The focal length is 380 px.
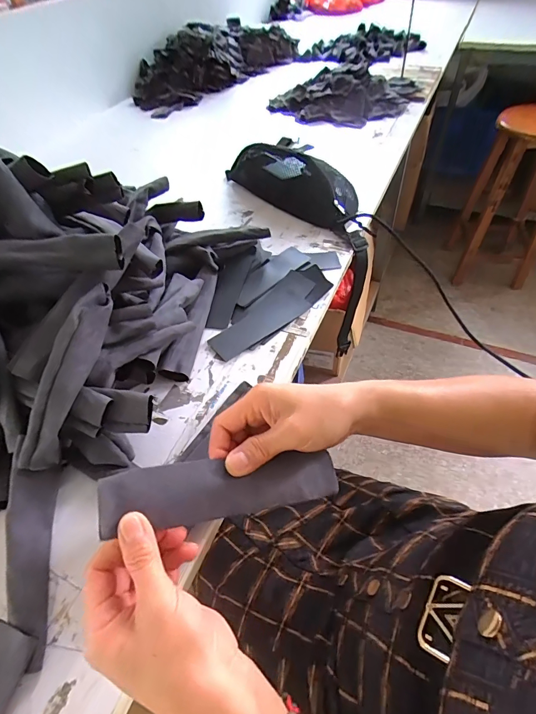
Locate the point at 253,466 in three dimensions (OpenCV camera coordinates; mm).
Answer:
(-12, 86, 299)

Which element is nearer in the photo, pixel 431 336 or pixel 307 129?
pixel 307 129

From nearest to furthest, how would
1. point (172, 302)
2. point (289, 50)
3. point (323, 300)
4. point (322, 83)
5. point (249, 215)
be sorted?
point (172, 302) → point (323, 300) → point (249, 215) → point (322, 83) → point (289, 50)

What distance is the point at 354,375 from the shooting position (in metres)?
1.408

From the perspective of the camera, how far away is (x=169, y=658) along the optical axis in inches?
8.50

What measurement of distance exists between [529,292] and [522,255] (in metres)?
0.163

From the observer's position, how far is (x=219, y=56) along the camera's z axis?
3.718 ft

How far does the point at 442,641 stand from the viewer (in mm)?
294

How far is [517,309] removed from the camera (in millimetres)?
1642

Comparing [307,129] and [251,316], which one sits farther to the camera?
[307,129]

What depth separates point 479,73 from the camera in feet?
4.687

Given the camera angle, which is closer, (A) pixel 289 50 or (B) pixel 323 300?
(B) pixel 323 300

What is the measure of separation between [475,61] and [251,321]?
61.75 inches

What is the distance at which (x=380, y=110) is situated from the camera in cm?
96.5

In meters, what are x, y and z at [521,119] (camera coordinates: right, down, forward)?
(0.818, -0.768, 1.222)

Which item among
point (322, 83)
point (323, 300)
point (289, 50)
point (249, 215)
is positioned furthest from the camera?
point (289, 50)

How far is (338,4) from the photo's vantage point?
1.736 metres

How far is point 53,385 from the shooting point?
0.340 m

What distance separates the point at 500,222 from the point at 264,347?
1714 millimetres

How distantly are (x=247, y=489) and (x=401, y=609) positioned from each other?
0.182 meters

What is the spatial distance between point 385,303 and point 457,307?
13.08 inches

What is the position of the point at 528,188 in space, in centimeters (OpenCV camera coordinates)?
(104.2, -67.5, 151.7)

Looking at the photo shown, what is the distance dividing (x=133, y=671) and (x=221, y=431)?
6.16 inches
